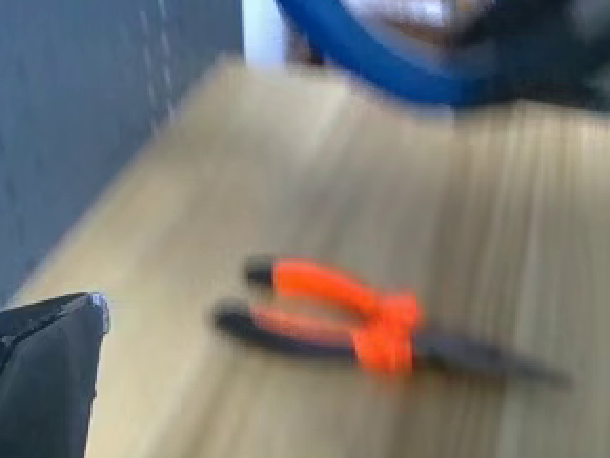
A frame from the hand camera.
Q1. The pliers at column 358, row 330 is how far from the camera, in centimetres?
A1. Approx. 37.8 cm

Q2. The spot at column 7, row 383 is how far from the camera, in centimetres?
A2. Approx. 7.4 cm

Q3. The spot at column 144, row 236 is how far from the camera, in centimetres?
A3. Approx. 44.0 cm

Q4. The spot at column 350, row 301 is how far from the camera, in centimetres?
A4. Approx. 39.9 cm

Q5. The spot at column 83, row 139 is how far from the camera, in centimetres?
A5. Approx. 42.3 cm

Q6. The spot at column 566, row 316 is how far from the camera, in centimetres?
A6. Approx. 40.7 cm

